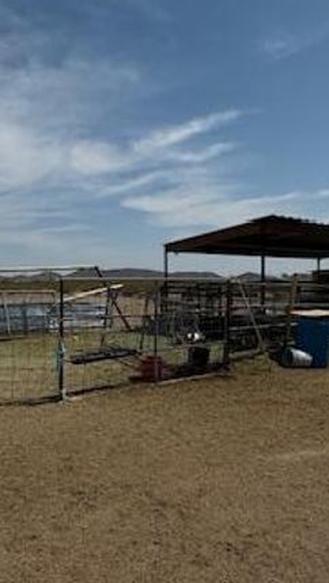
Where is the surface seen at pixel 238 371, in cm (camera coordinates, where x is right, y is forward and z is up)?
(138, 1147, -153)

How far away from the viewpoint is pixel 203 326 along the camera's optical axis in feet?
49.5

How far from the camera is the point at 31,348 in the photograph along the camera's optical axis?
641 inches

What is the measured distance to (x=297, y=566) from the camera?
157 inches

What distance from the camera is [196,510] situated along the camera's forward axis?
4.94 metres

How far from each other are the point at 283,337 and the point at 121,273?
4331mm

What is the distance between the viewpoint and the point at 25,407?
8.80m

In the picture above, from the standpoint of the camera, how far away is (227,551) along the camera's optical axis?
13.8ft

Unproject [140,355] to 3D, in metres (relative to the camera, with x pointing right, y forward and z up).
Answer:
(-0.53, 13.37, -1.43)

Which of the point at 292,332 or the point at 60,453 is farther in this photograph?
the point at 292,332

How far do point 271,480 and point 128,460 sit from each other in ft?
4.84

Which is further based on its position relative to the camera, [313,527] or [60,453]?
[60,453]

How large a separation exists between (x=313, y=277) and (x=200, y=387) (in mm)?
14487

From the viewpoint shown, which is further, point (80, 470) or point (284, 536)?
point (80, 470)

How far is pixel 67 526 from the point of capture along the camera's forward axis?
4.56 meters

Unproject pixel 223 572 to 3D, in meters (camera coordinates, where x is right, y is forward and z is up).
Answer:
(0.37, 3.89, -1.80)

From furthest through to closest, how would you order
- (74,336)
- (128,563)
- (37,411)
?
(74,336)
(37,411)
(128,563)

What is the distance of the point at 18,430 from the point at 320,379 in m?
5.80

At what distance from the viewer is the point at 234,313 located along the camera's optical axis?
48.2 feet

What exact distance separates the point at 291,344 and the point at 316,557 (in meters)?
8.87

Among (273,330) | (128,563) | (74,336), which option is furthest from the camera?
(74,336)

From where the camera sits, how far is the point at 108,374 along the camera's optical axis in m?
11.6

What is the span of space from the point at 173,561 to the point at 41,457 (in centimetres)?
264
